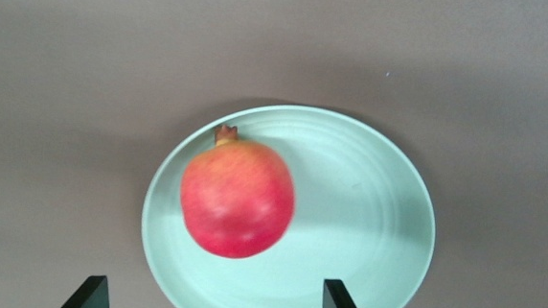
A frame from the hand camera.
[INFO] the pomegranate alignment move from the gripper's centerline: 0.8 centimetres right, 2.5 centimetres up
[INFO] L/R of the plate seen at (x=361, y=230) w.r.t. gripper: right
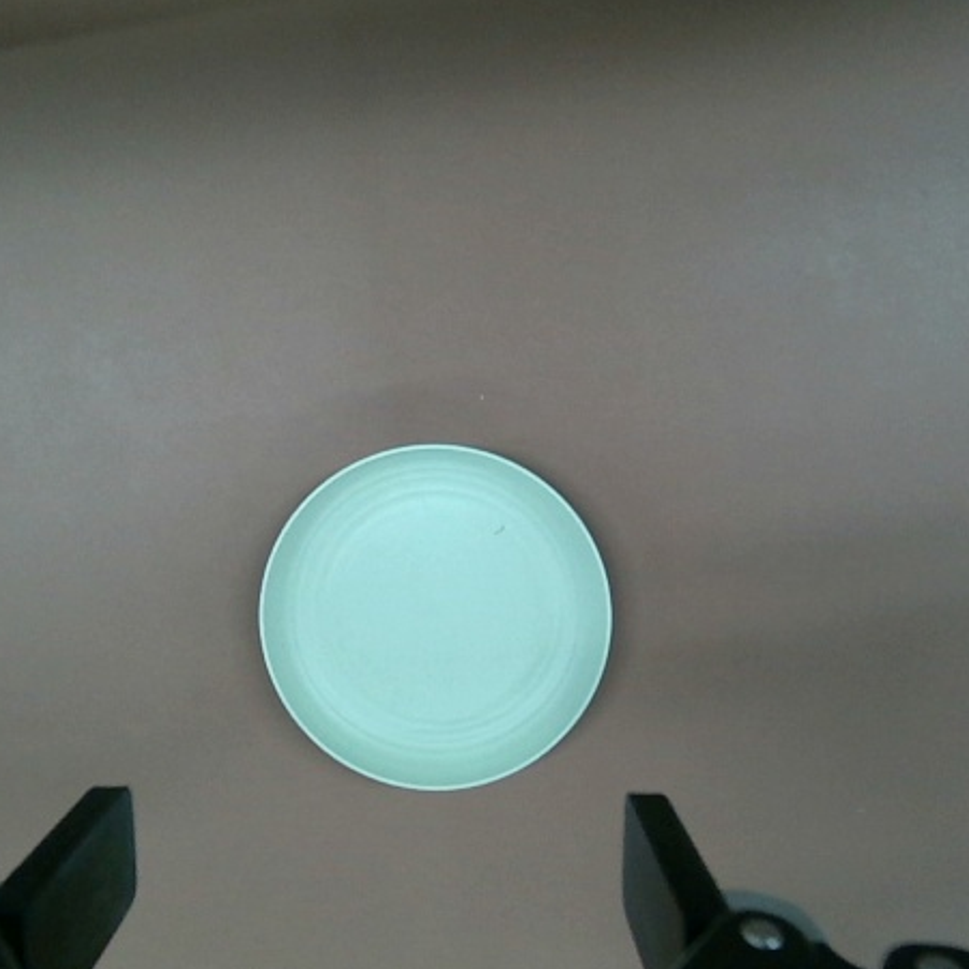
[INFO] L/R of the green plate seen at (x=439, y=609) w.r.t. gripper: right
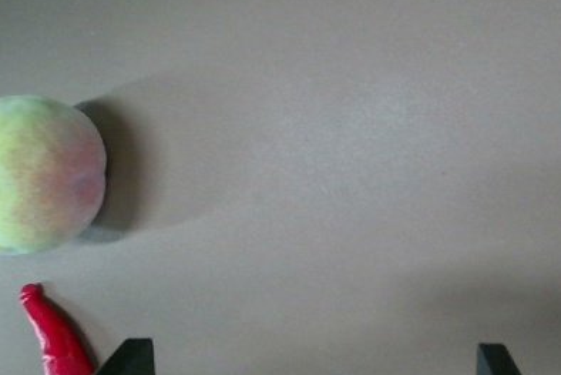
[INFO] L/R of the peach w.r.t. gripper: left
